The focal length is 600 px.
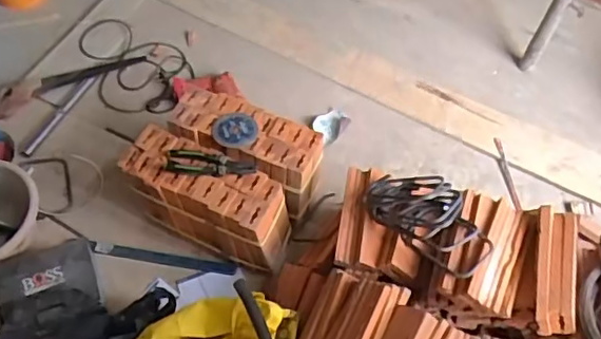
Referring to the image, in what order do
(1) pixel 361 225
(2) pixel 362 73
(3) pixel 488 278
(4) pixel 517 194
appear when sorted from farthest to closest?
(2) pixel 362 73, (4) pixel 517 194, (1) pixel 361 225, (3) pixel 488 278

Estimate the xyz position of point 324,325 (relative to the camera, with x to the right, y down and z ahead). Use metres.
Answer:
(0.045, 0.294, 1.122)

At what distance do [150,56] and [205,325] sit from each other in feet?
2.859

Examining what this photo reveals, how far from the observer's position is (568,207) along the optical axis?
152.2 cm

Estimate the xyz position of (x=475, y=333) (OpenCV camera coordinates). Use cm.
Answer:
(34.3, 32.1, 116.9)

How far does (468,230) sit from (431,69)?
77.1 centimetres

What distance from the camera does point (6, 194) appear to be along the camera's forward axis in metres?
1.317

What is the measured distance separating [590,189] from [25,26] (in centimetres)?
164.5

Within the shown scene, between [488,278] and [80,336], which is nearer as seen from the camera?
[488,278]

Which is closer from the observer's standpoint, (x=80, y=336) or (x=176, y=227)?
(x=80, y=336)

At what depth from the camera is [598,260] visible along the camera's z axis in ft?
3.601

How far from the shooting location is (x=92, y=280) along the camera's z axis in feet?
4.171

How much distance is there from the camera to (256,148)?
1.302m

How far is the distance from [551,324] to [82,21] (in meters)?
1.468

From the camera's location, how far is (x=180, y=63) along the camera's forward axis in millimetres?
1729

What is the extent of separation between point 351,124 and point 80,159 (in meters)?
0.719

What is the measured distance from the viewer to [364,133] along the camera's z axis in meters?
1.628

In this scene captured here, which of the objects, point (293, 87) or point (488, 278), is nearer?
point (488, 278)

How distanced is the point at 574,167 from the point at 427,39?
0.561 m

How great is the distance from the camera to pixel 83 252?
128.0 centimetres

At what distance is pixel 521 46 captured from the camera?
182.7cm

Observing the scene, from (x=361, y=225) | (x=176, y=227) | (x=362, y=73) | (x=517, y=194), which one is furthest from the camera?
(x=362, y=73)

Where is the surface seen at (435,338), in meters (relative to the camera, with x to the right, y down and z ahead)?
(0.235, 0.293, 1.033)
